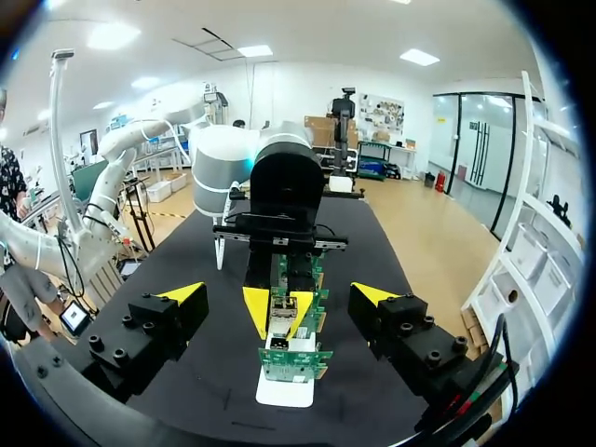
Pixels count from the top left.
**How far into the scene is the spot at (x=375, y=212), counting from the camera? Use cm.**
Roughly 234.4 cm from the viewpoint.

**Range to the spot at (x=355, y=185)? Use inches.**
Its depth is about 128.2 in.

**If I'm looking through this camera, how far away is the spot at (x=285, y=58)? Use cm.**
It's 321.7 cm away.

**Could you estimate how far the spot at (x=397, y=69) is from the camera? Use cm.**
Depth: 292.6 cm.

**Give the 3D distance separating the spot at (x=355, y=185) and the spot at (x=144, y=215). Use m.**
3.103 m or so.

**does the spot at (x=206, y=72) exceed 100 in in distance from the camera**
Yep

